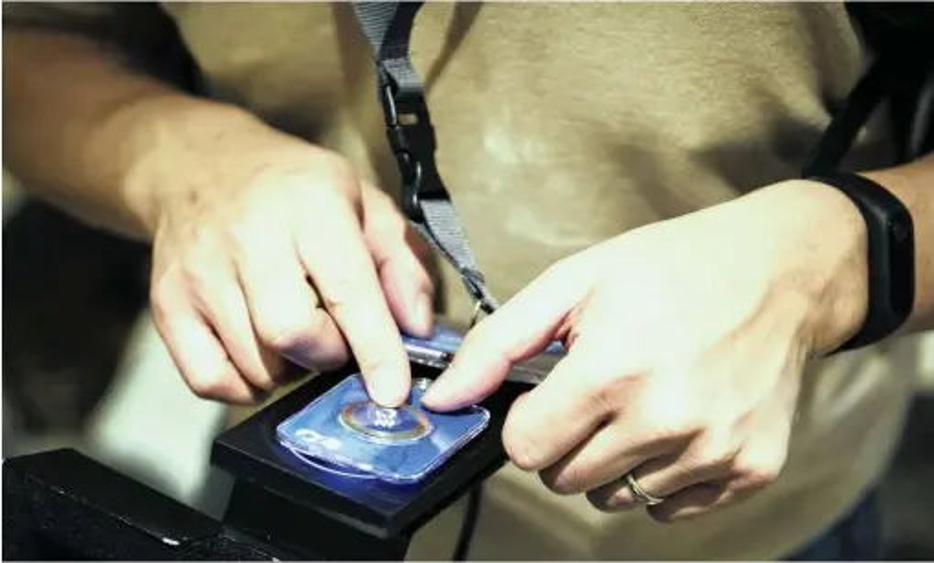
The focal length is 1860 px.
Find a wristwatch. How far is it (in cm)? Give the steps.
Location: (881, 255)
Endpoints: (870, 180), (890, 332)
Size in the image = sqrt((890 - 870)**2 + (332 - 180)**2) = 153 px
Actual size ~ 5.0 cm
Depth = focal length * actual size / size in the image = 1860 * 5.0 / 153 = 60.8 cm
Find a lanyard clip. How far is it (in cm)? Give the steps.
Location: (411, 149)
Endpoints: (389, 85), (422, 222)
Size in the image = sqrt((422 - 389)**2 + (222 - 85)**2) = 141 px
Actual size ~ 4.7 cm
Depth = focal length * actual size / size in the image = 1860 * 4.7 / 141 = 62.0 cm
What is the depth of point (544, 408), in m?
0.549
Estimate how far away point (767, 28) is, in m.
0.627
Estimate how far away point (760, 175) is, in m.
0.661
